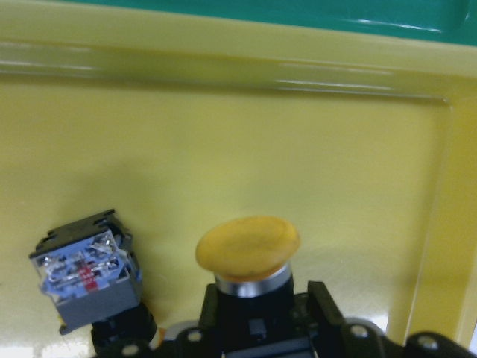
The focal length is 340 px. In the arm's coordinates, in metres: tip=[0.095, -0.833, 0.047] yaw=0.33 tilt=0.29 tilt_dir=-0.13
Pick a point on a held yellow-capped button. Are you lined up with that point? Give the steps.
Held yellow-capped button: pixel (249, 250)
Going straight down, the gripper lands at: (244, 268)
Error right in the image ~ -0.009 m
Error up in the image ~ 0.030 m
Image right, in the arm's axes = (cos(yaw), sin(yaw)) = (cos(0.33), sin(0.33)) = (0.946, 0.324)
Image up, in the arm's axes = (-sin(yaw), cos(yaw)) = (-0.324, 0.946)
Move = error right * image right + error up * image up = -0.009 * (0.946, 0.324) + 0.030 * (-0.324, 0.946) = (-0.018, 0.025) m
Goal = tip + move = (0.095, -0.833) + (-0.018, 0.025) = (0.077, -0.808) m
Distance to move = sqrt((-0.018)**2 + 0.025**2) = 0.031 m
Lined up (within 0.02 m)? 0.031 >= 0.02, so no
